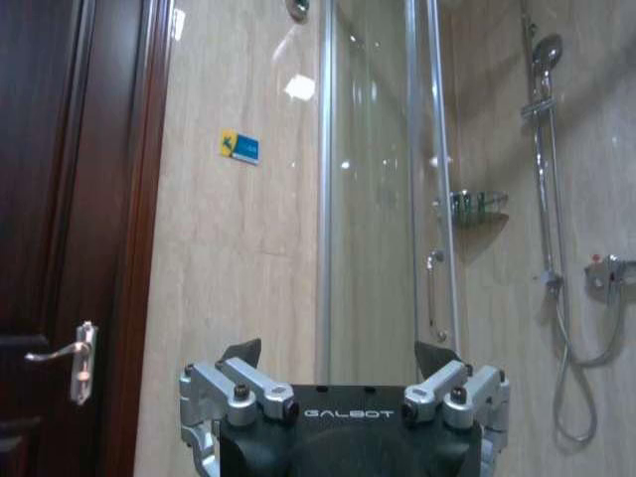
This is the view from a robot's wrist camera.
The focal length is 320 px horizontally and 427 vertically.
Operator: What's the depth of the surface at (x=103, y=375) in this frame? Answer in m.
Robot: Roughly 0.801 m
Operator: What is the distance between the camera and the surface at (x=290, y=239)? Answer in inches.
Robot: Roughly 41.6 in
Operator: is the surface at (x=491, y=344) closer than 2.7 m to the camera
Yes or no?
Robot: Yes
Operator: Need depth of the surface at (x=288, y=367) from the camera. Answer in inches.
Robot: Roughly 39.1 in
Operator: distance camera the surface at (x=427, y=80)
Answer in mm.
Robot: Roughly 851 mm
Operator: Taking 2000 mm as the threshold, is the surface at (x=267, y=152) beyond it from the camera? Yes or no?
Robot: No
